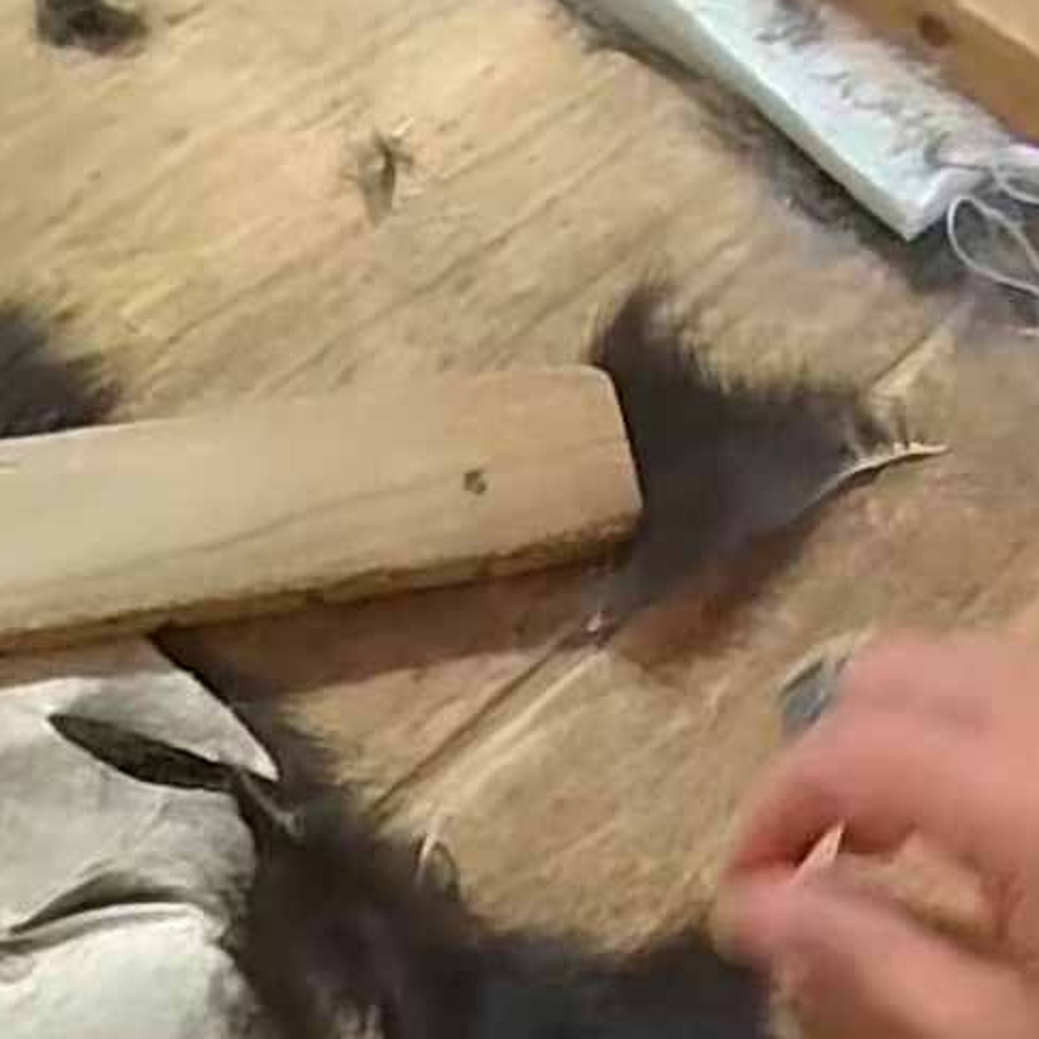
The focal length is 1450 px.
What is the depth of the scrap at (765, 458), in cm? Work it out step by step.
Opposite edges: (628, 449), (942, 449)
Actual size ≈ 7.5 cm
Apparent size = 942 - 628 = 314 px
Depth = focal length × actual size / apparent size = 1450 × 7.5 / 314 = 34.6 cm
